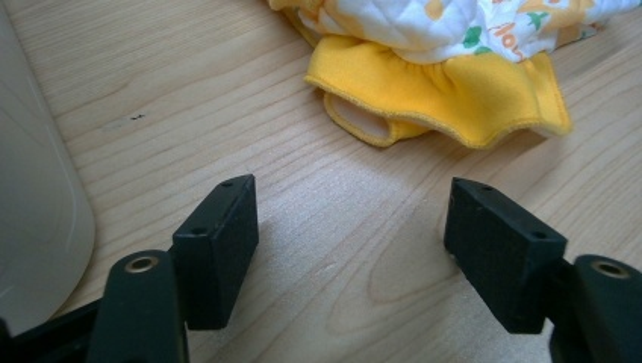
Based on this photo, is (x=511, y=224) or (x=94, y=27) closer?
(x=511, y=224)

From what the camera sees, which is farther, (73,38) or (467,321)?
(73,38)

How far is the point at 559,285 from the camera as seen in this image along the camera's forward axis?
0.061 m

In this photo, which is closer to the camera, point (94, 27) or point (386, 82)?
point (386, 82)

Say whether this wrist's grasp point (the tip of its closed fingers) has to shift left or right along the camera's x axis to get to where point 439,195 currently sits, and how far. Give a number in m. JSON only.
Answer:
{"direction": "right", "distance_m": 0.032}

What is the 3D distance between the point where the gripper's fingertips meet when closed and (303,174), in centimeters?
2.0

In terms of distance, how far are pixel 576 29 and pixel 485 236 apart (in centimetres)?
13.3

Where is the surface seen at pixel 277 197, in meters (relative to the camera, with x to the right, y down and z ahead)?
(-0.015, 0.005, 0.114)

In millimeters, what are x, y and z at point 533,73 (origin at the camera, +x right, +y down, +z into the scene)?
(86, -44, 132)

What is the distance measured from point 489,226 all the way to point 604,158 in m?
0.089

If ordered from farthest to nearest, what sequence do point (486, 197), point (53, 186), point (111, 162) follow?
point (111, 162)
point (53, 186)
point (486, 197)

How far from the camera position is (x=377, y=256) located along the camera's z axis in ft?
0.342

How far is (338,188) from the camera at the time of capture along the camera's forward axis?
0.116 metres

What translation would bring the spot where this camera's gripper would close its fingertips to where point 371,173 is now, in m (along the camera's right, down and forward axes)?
(0.009, -0.011, 0.006)

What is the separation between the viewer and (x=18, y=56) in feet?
0.451

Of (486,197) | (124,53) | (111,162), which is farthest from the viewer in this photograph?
(124,53)

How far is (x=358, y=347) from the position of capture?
0.300 ft

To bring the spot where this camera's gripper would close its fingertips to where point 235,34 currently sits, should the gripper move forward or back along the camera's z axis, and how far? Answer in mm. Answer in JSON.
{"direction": "forward", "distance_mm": 44}

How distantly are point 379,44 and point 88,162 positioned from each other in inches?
4.58

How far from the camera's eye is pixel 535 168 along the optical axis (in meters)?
0.121

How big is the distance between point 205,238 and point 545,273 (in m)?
0.066

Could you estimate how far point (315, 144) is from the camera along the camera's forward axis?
4.93 inches

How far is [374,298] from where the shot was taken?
3.86 inches

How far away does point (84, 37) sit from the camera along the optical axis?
0.511 ft

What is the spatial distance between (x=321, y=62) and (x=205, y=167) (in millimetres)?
58

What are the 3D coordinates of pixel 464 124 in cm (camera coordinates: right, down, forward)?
(4.7, -1.9, 10.9)

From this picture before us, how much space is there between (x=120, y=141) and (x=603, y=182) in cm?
18.1
